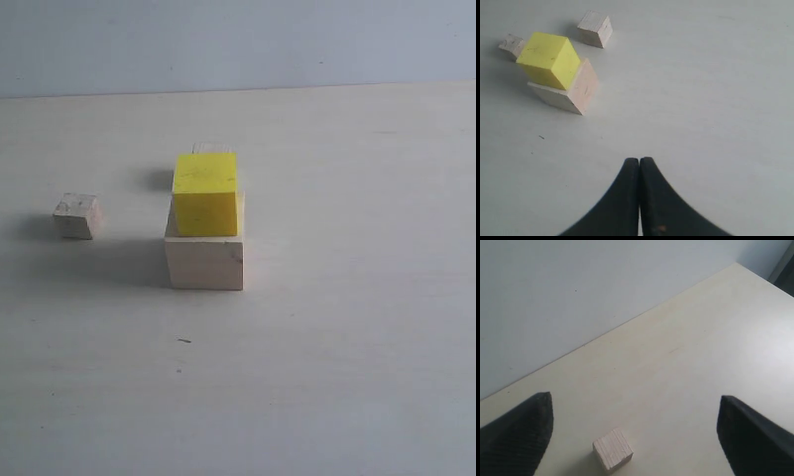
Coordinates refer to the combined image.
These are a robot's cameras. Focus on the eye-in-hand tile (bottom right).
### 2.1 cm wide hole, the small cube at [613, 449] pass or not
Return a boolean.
false

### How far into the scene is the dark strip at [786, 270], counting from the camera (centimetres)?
By my estimate, the dark strip at [786, 270] is 121.5 cm from the camera.

